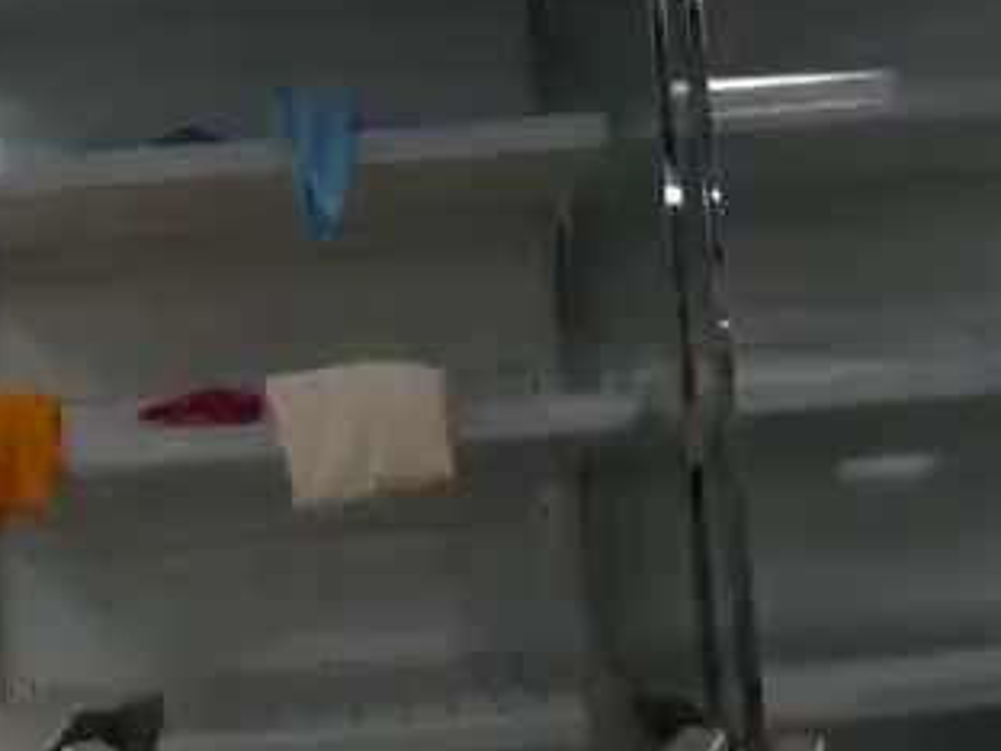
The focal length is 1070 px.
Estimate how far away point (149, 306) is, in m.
1.629
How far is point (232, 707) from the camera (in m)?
1.370
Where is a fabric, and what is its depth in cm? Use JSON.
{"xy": [360, 415], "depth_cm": 122.8}
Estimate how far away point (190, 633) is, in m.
1.591
